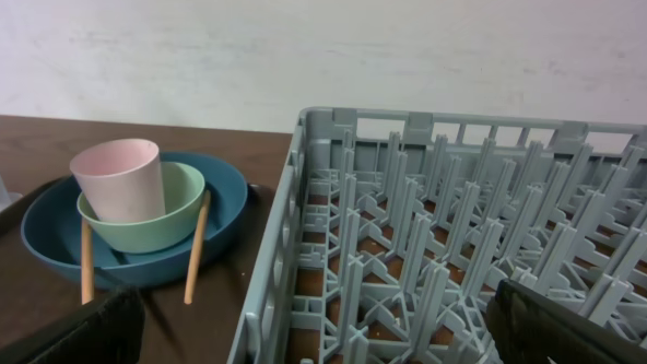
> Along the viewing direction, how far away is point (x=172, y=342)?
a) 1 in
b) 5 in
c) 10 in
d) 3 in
c)
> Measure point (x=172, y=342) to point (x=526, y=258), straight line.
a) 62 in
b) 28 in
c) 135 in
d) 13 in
d)
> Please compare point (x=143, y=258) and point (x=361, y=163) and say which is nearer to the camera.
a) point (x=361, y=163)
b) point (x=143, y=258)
b)
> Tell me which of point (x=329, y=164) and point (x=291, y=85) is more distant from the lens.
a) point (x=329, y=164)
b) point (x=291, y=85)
b)
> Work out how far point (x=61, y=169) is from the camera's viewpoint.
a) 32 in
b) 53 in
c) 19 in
c)
